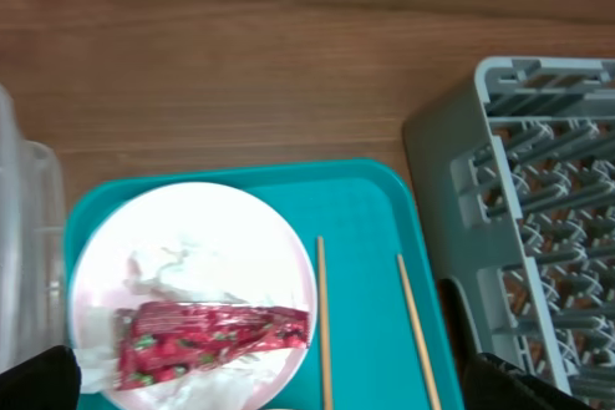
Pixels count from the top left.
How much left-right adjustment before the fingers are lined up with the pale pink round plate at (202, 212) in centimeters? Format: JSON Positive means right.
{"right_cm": -6.0}

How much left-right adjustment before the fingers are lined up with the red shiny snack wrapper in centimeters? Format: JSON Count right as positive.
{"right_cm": -5.8}

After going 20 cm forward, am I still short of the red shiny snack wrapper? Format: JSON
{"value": false}

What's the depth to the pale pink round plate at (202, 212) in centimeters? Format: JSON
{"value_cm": 34.0}

